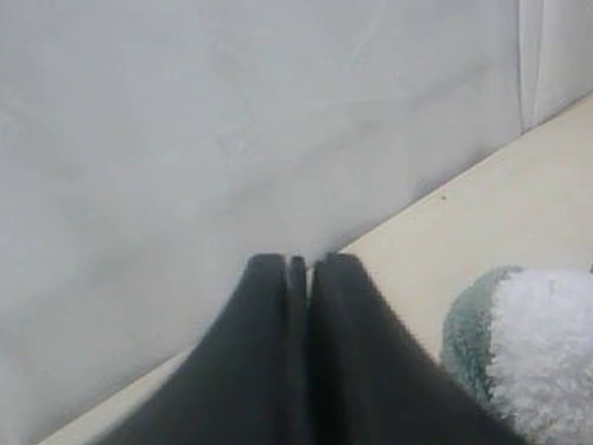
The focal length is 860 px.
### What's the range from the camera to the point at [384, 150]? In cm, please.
98.4 cm

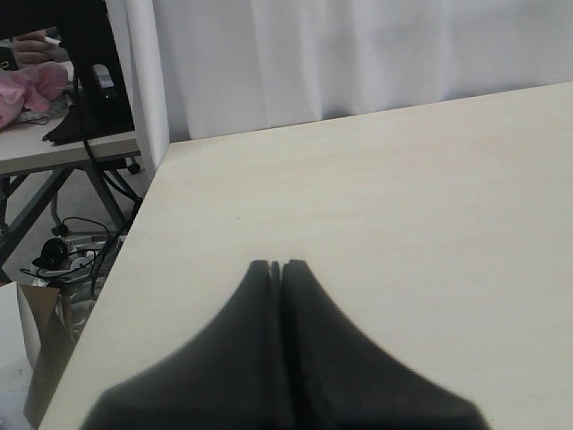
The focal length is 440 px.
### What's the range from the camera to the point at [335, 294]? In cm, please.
37.7 cm

